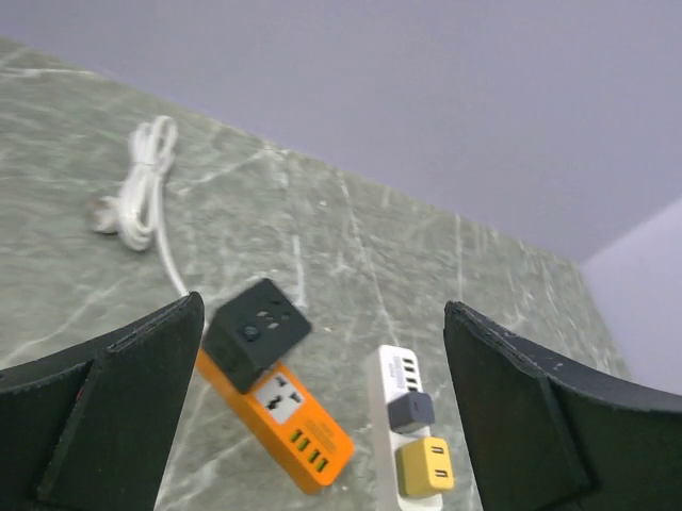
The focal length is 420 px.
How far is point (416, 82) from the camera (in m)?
0.549
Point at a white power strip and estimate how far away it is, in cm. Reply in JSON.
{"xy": [387, 375], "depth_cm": 42.4}
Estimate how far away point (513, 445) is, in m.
0.092
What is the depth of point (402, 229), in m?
0.641
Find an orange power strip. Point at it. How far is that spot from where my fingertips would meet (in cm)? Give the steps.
Where the fingertips would meet: pixel (323, 307), depth ≈ 14.9 cm
Orange power strip: pixel (280, 412), depth ≈ 34.7 cm
Forward = object depth − fingertip depth = 34.7 − 14.9 = 19.8 cm
Right of the fingertips ≈ -4.3 cm
Down from the fingertips ≈ 11.1 cm
Straight-line distance = √(forward² + right² + down²) = √(19.8² + (-4.3)² + 11.1²) = 23.1 cm
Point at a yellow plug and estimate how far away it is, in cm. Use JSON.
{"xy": [424, 467], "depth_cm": 33.6}
